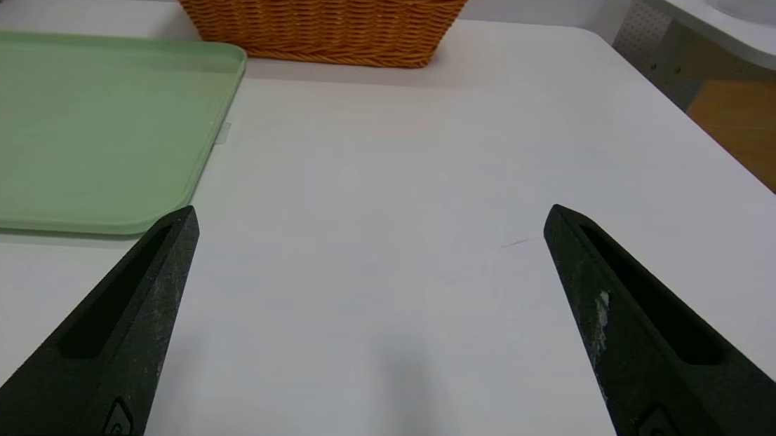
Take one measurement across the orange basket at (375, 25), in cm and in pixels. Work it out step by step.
True span ~ 23.7 cm
Edges: (195, 25), (450, 25)
Span in the image = 450 - 195 = 255 px
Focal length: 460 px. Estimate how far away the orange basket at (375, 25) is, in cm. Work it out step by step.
Depth = focal length * true span / span in the image = 460 * 23.7 / 255 = 42.8 cm
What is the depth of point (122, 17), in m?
0.517
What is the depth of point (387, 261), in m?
0.257
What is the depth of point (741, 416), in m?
0.063
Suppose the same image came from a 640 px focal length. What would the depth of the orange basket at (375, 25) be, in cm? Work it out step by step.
Depth = focal length * true span / span in the image = 640 * 23.7 / 255 = 59.5 cm
